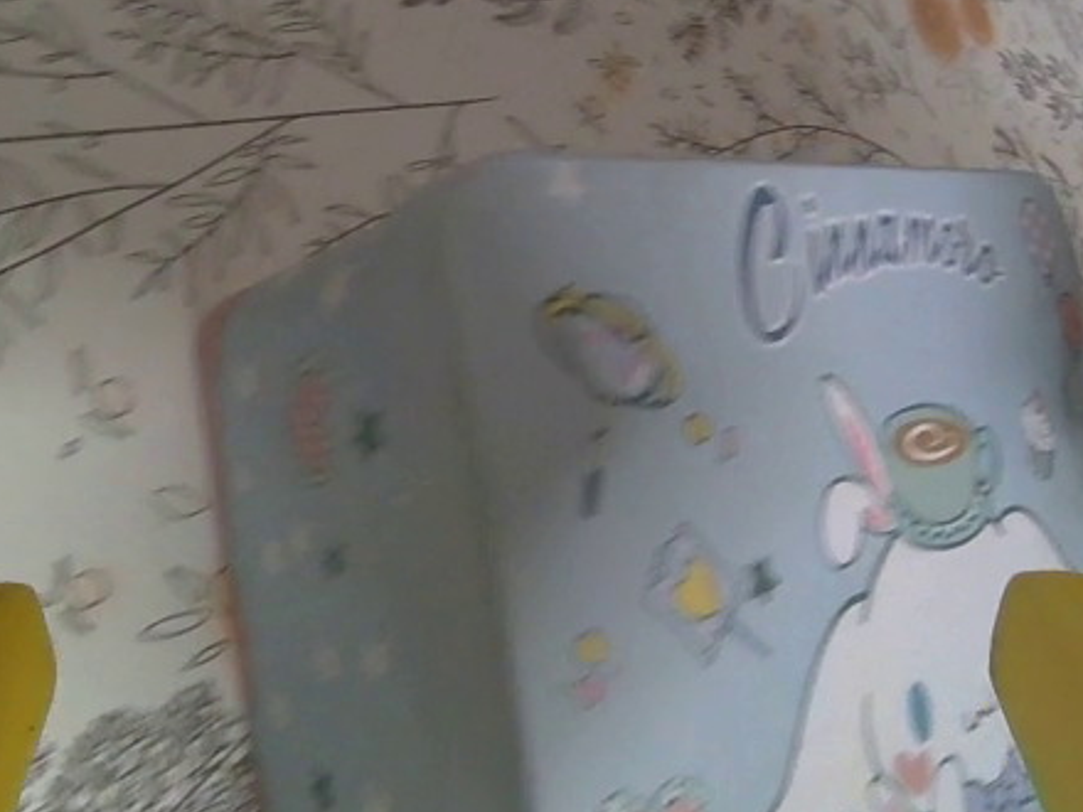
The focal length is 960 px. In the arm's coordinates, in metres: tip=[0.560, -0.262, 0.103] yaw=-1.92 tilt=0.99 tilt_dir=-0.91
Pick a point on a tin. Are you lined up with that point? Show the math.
Tin: at (695, 490)
Going straight down, the gripper lands at: (471, 619)
Gap right in the picture ≈ 0.028 m
Gap up in the picture ≈ 0.014 m
Picture right, in the arm's axes = (cos(yaw), sin(yaw)) = (cos(-1.92), sin(-1.92)) = (-0.342, -0.940)
Picture up, in the arm's axes = (-sin(yaw), cos(yaw)) = (0.940, -0.342)
Move = gap right × picture right + gap up × picture up = 0.028 × (-0.342, -0.940) + 0.014 × (0.940, -0.342) = (0.004, -0.031) m
Target = tip + move = (0.560, -0.262) + (0.004, -0.031) = (0.564, -0.293) m
Length of the move = √(0.004² + (-0.031)²) = 0.031 m
Lined up (within 0.02 m)? 0.031 ≥ 0.02, so no
